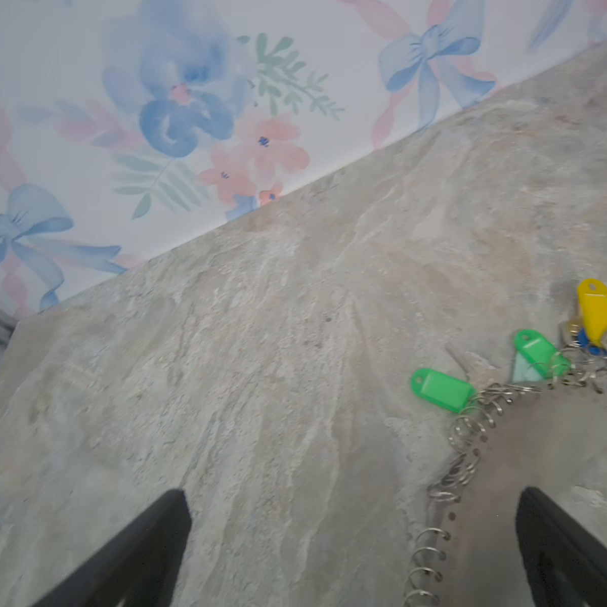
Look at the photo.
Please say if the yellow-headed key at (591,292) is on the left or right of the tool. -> right
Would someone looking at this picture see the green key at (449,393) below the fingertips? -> no
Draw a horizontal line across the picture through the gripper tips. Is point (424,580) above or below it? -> below
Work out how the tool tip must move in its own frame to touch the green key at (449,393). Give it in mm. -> right by 71, down by 69, forward by 129
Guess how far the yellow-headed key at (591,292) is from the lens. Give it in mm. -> 239
